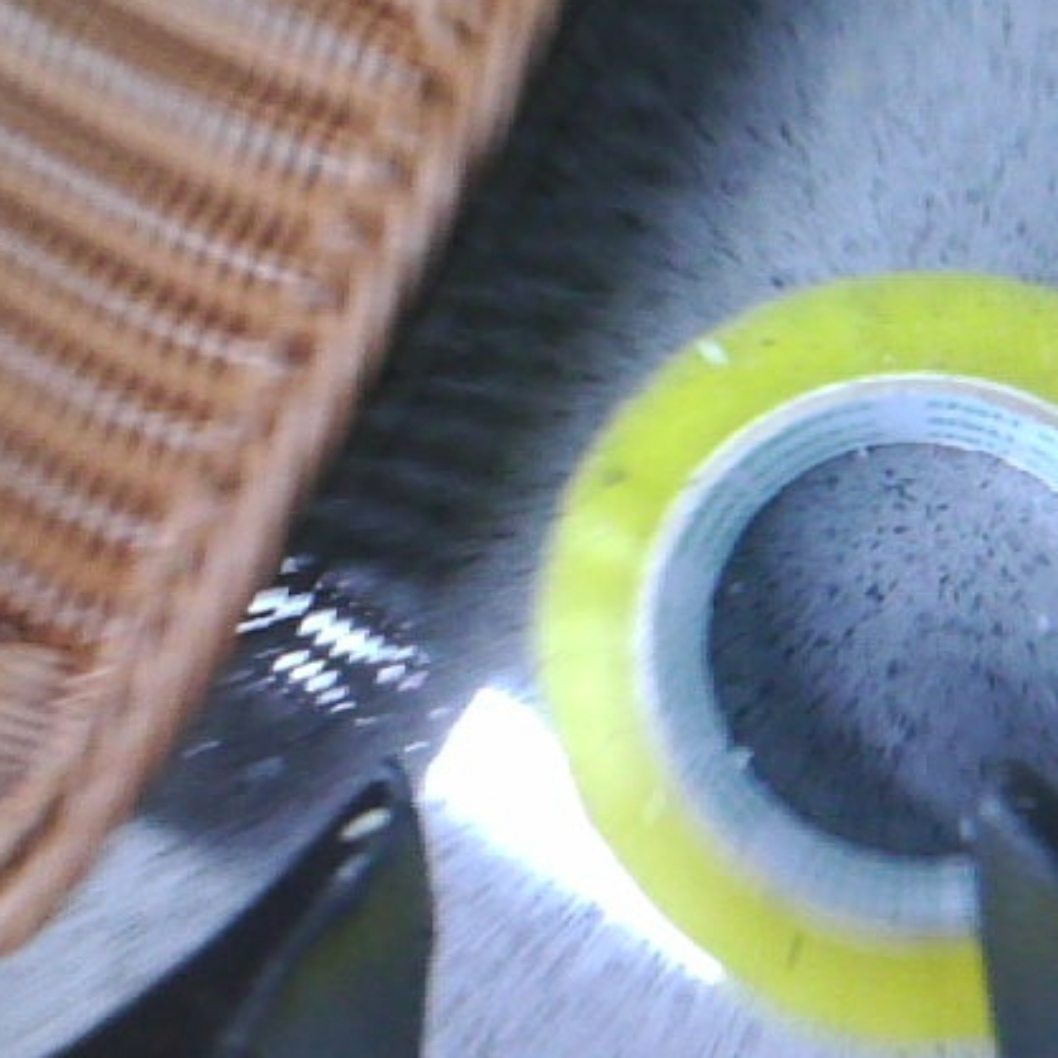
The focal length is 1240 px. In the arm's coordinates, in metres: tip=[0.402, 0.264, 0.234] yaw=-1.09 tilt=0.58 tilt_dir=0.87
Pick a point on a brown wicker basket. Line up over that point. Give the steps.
Brown wicker basket: pixel (163, 170)
Where the gripper would land: (833, 798)
Gap right in the picture ≈ -0.121 m
Gap up in the picture ≈ 0.124 m
Picture right, in the arm's axes = (cos(yaw), sin(yaw)) = (cos(-1.09), sin(-1.09)) = (0.462, -0.887)
Picture up, in the arm's axes = (-sin(yaw), cos(yaw)) = (0.887, 0.462)
Move = gap right × picture right + gap up × picture up = -0.121 × (0.462, -0.887) + 0.124 × (0.887, 0.462) = (0.054, 0.165) m
New position = tip + move = (0.402, 0.264) + (0.054, 0.165) = (0.456, 0.429) m
Length of the move = √(0.054² + 0.165²) = 0.174 m
Already lined up (within 0.02 m)? 0.174 ≥ 0.02, so no
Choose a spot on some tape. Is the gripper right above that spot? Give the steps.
Tape: pixel (1018, 373)
Where the gripper would land: (833, 798)
Gap right in the picture ≈ 0.036 m
Gap up in the picture ≈ 0.061 m
Picture right, in the arm's axes = (cos(yaw), sin(yaw)) = (cos(-1.09), sin(-1.09)) = (0.462, -0.887)
Picture up, in the arm's axes = (-sin(yaw), cos(yaw)) = (0.887, 0.462)
Move = gap right × picture right + gap up × picture up = 0.036 × (0.462, -0.887) + 0.061 × (0.887, 0.462) = (0.071, -0.004) m
New position = tip + move = (0.402, 0.264) + (0.071, -0.004) = (0.473, 0.260) m
Length of the move = √(0.071² + (-0.004)²) = 0.071 m
Lined up (within 0.02 m)? 0.071 ≥ 0.02, so no
